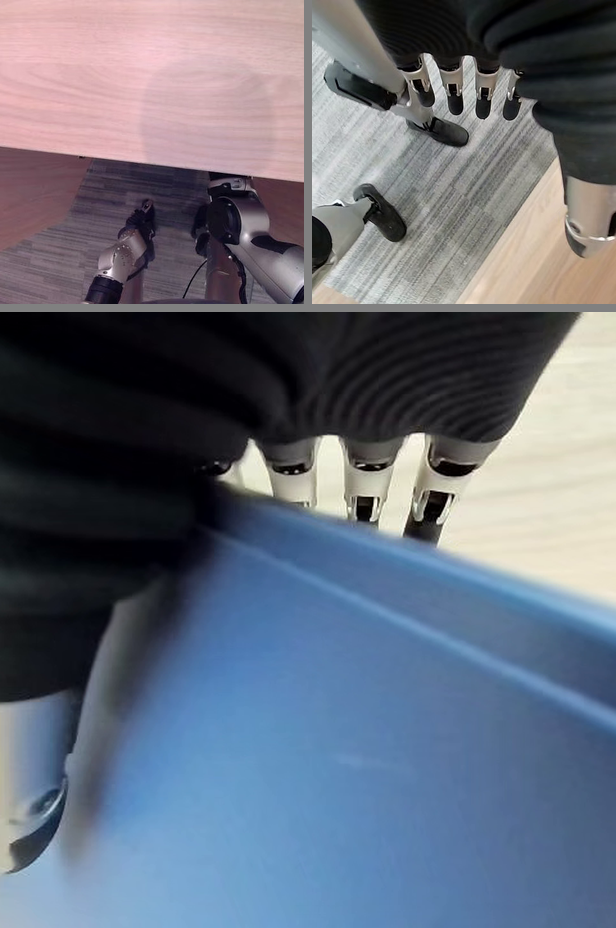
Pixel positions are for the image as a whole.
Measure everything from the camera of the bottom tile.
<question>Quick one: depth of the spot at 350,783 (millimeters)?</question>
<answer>67 mm</answer>
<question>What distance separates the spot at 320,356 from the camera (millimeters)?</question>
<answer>58 mm</answer>
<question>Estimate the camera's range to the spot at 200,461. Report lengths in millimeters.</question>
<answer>65 mm</answer>
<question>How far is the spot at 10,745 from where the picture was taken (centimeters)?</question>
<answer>7.4 cm</answer>
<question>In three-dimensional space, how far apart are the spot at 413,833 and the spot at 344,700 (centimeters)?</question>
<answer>2.4 cm</answer>
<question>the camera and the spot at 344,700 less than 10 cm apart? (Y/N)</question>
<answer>Y</answer>
